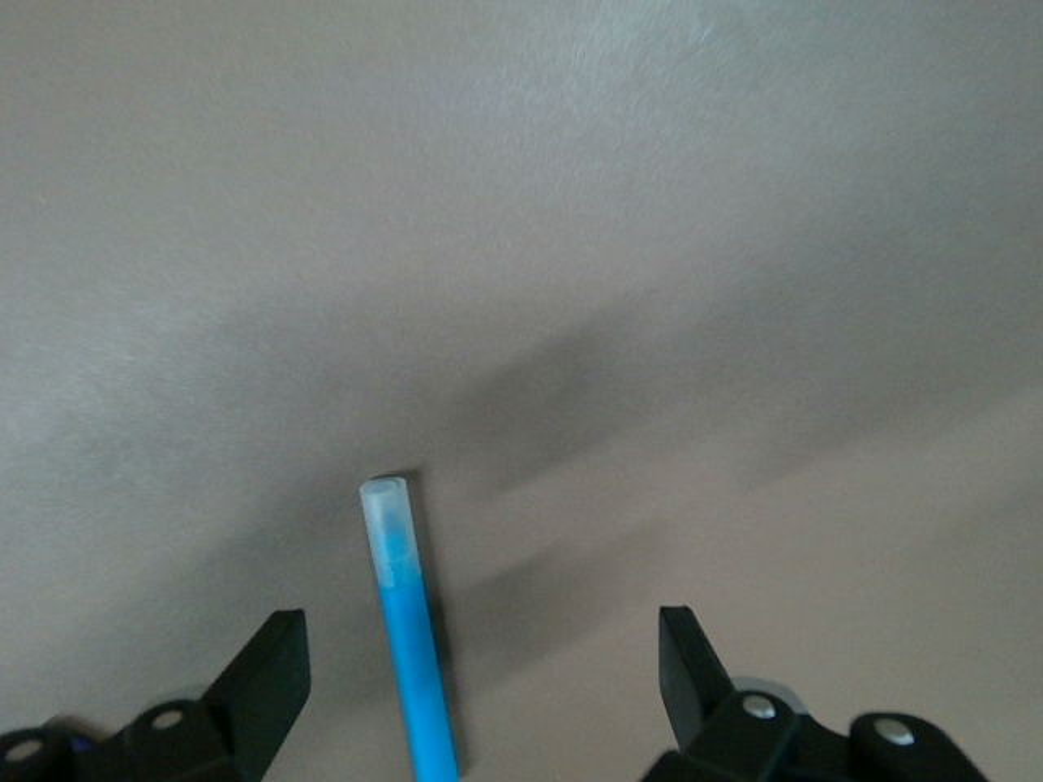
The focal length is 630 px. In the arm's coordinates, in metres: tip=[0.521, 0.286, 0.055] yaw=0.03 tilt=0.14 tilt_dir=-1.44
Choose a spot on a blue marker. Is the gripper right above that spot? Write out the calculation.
Blue marker: pixel (385, 496)
Going straight down, the gripper lands at: (490, 520)
Gap right in the picture ≈ -0.035 m
Gap up in the picture ≈ 0.013 m
Picture right, in the arm's axes = (cos(yaw), sin(yaw)) = (cos(0.03), sin(0.03)) = (1.000, 0.030)
Picture up, in the arm's axes = (-sin(yaw), cos(yaw)) = (-0.030, 1.000)
Move = gap right × picture right + gap up × picture up = -0.035 × (1.000, 0.030) + 0.013 × (-0.030, 1.000) = (-0.035, 0.012) m
New position = tip + move = (0.521, 0.286) + (-0.035, 0.012) = (0.486, 0.298) m
Length of the move = √((-0.035)² + 0.012²) = 0.037 m
Lined up (within 0.02 m)? 0.037 ≥ 0.02, so no
